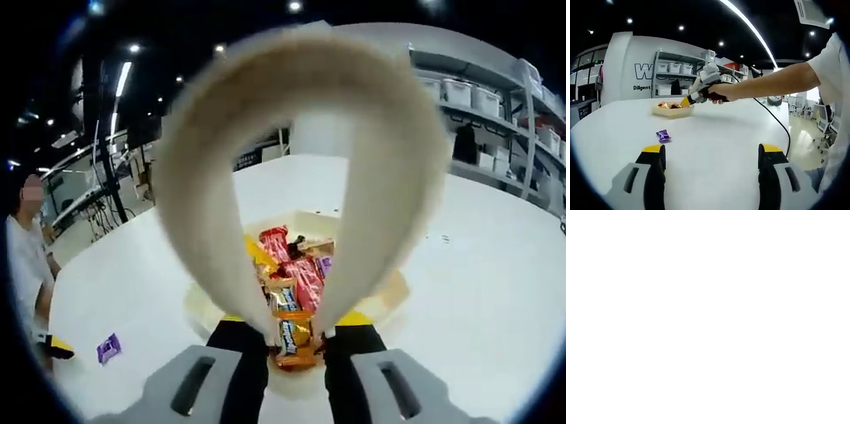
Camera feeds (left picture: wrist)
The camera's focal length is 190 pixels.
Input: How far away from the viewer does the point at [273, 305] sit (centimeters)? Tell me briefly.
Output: The distance between the lens and the point at [273, 305] is 13 centimeters.
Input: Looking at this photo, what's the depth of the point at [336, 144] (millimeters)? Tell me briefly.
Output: The estimated depth of the point at [336, 144] from the camera is 2230 millimeters.
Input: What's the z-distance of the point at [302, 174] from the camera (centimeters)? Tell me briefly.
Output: The distance from the camera to the point at [302, 174] is 61 centimeters.
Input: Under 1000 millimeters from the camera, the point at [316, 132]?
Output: no
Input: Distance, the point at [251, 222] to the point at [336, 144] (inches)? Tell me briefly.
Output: The point at [251, 222] and the point at [336, 144] are 88 inches apart.
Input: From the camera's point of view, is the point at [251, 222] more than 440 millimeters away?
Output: no
